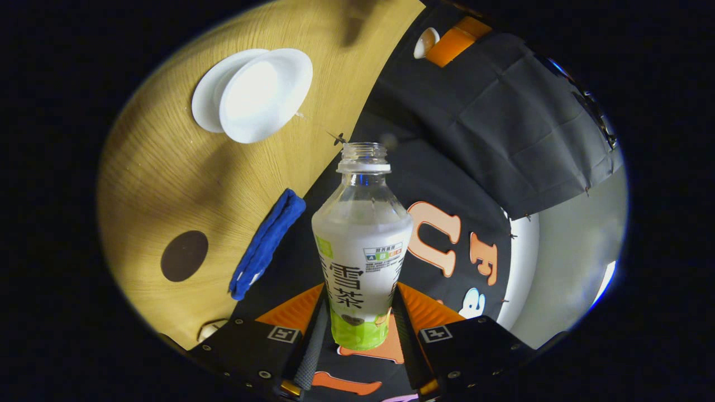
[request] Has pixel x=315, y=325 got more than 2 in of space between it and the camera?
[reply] yes
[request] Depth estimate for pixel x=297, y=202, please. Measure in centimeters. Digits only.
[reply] 47.0
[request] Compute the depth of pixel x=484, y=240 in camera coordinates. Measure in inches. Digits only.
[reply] 32.4
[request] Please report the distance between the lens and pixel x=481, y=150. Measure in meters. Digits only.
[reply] 0.729
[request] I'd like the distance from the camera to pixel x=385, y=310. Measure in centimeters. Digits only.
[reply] 10.6
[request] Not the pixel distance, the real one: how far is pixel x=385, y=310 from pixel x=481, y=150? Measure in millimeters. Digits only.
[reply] 963
